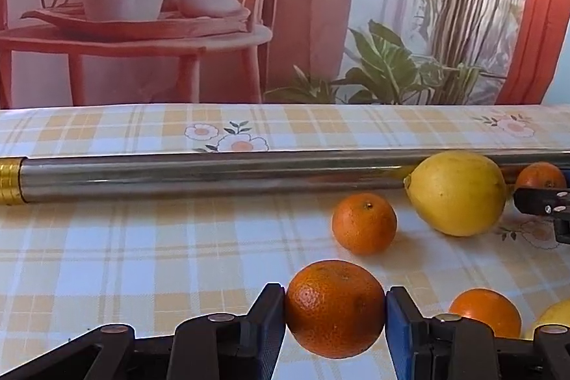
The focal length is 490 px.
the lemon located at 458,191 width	5.9 centimeters
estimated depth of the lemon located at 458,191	28.5 centimeters
